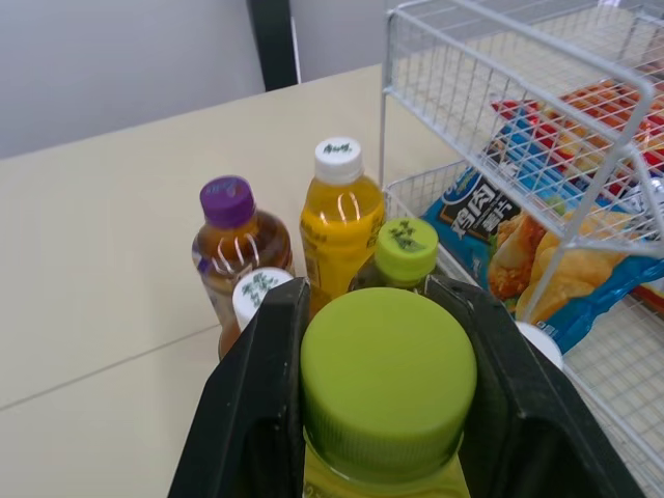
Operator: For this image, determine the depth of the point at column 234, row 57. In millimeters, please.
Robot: 736 millimeters.
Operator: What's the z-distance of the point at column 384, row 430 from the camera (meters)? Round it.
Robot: Approximately 0.06 meters.
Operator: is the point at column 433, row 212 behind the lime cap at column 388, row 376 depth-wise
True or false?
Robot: true
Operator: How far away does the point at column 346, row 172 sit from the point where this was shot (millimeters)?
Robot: Roughly 244 millimeters.
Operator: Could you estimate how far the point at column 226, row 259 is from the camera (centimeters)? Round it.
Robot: The depth is 24 centimeters.
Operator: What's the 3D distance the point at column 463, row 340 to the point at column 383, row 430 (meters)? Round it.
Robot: About 0.02 meters.
